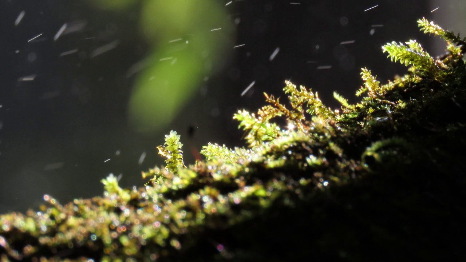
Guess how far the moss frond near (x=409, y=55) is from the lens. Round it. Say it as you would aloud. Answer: nine centimetres
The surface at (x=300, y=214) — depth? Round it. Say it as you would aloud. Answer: five centimetres
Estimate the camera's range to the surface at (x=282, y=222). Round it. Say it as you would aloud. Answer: five centimetres
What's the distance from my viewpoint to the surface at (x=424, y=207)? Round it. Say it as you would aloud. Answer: five centimetres
